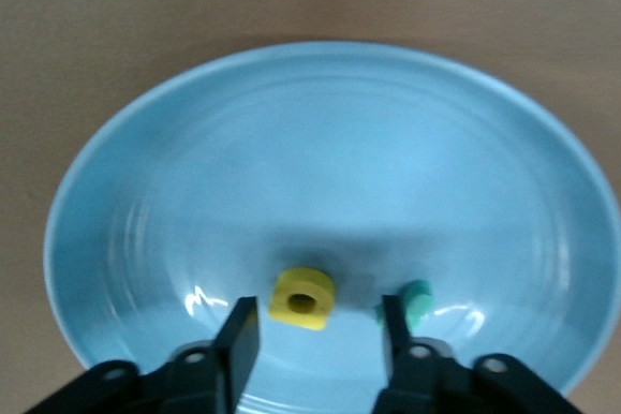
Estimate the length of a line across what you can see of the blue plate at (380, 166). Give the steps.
Actual span ≈ 17.7 cm
Opposite edges: (46, 235), (620, 218)
Apparent span = √((620 - 46)² + (235 - 218)²) = 574 px
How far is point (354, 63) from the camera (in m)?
0.12
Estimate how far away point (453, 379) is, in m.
0.11
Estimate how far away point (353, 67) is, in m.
0.12
